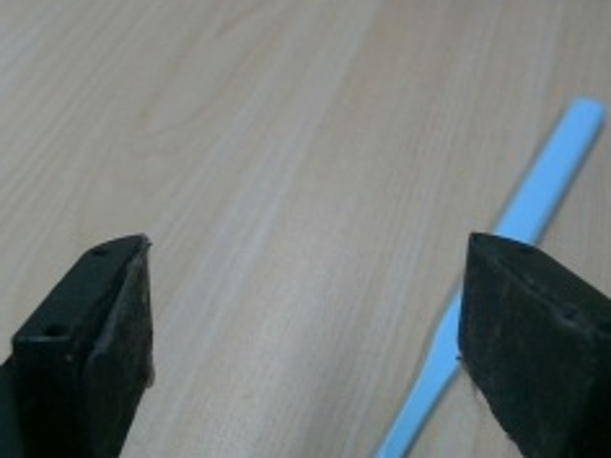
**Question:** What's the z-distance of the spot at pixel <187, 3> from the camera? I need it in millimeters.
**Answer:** 285 millimeters.

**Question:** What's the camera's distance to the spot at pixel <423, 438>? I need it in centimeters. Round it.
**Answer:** 16 centimeters.

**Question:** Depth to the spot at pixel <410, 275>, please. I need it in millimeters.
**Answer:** 186 millimeters.

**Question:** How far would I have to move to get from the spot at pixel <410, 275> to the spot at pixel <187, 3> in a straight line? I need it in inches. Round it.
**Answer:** 7 inches.

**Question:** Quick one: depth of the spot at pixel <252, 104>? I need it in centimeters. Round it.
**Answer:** 24 centimeters.

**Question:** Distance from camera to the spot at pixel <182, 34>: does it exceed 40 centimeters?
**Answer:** No.

